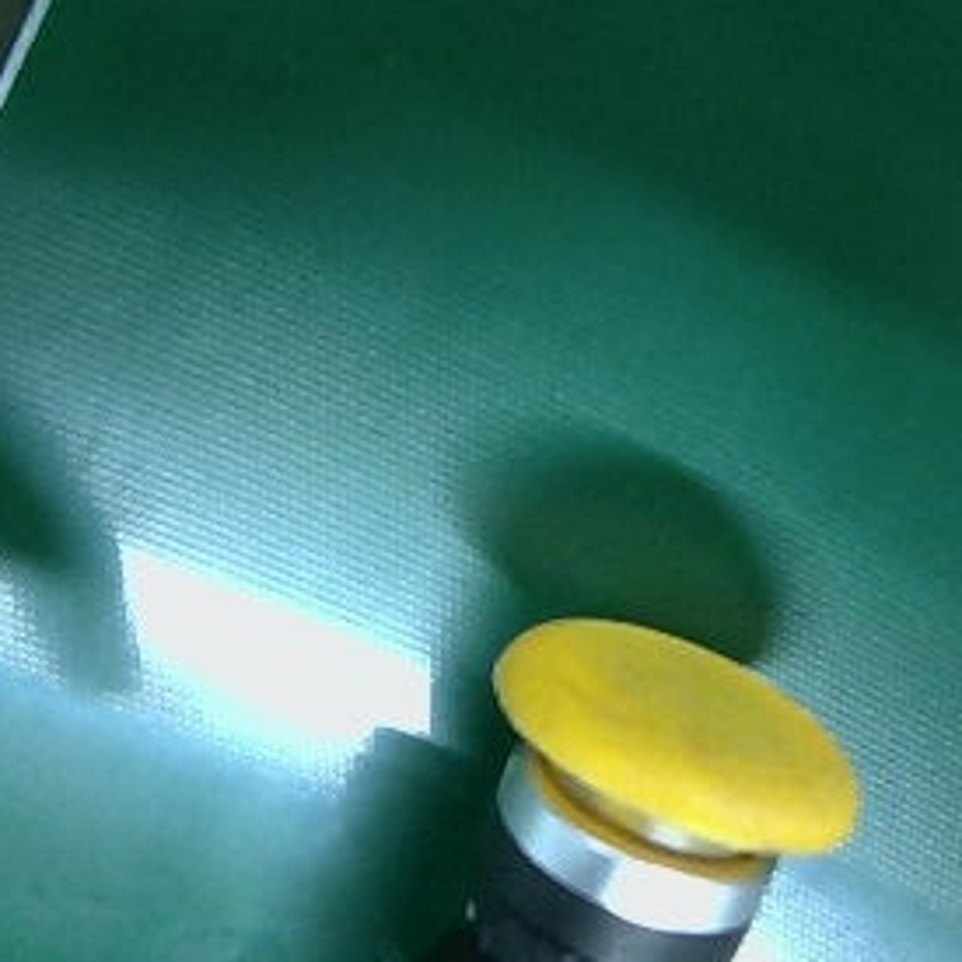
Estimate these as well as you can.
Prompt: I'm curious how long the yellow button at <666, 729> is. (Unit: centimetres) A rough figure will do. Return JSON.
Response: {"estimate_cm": 4}

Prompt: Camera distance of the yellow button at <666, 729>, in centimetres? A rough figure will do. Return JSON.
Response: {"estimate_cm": 16}

